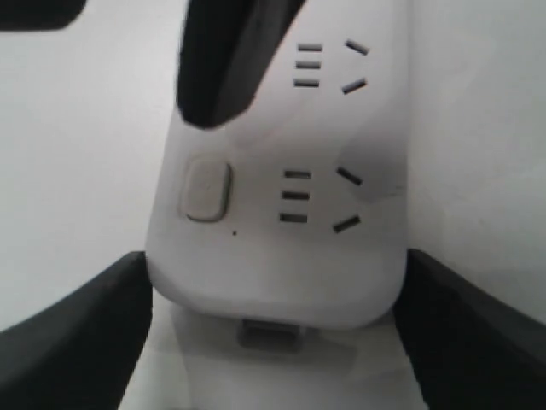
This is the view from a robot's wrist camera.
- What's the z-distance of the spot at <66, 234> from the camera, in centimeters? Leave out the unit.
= 15.0
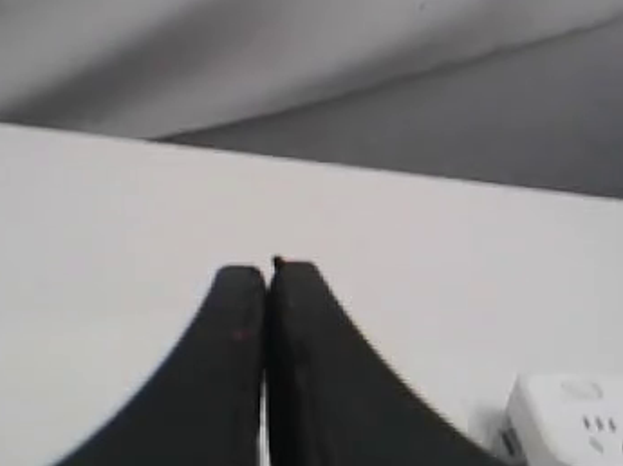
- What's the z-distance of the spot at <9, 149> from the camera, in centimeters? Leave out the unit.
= 61.4
